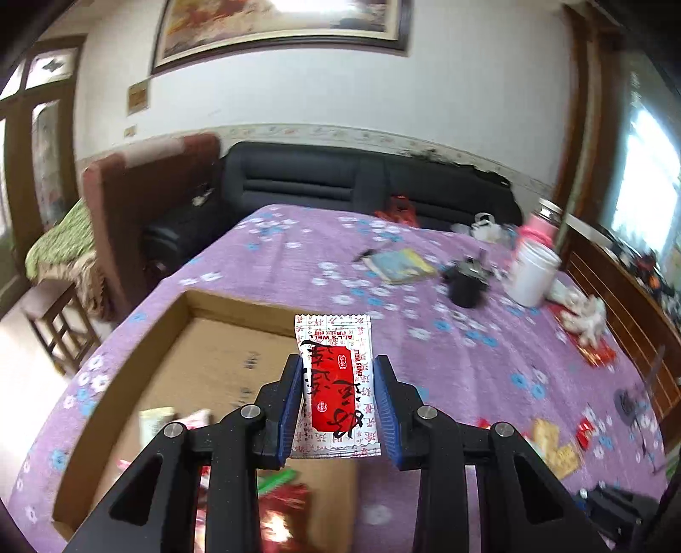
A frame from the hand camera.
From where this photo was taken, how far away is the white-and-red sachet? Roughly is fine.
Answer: 0.11 m
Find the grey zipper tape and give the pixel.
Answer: The camera can't see the grey zipper tape from here.
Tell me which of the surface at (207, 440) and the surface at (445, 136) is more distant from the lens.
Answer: the surface at (445, 136)
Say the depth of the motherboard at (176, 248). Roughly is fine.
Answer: The camera can't see the motherboard from here.
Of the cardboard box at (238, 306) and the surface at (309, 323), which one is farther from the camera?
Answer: the cardboard box at (238, 306)
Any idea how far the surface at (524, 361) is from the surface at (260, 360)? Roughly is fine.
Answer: 0.33 m
